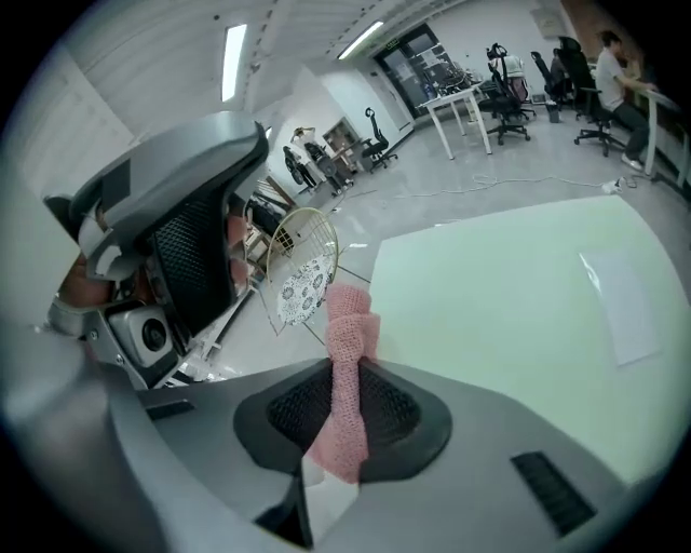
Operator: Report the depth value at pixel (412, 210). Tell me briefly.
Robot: Around 1.45 metres.
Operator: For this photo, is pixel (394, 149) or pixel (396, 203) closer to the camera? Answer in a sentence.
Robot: Pixel (396, 203) is closer.
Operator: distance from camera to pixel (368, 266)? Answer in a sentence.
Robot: Its depth is about 1.37 metres.
